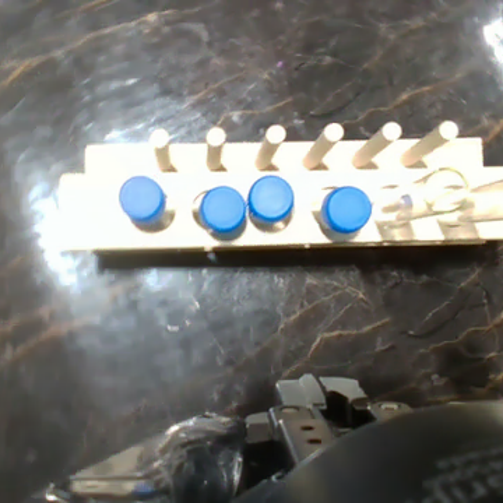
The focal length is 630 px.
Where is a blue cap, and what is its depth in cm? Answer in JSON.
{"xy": [345, 203], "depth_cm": 27.6}
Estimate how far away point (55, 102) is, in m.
0.39
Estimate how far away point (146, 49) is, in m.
0.39
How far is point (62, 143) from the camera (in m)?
0.39
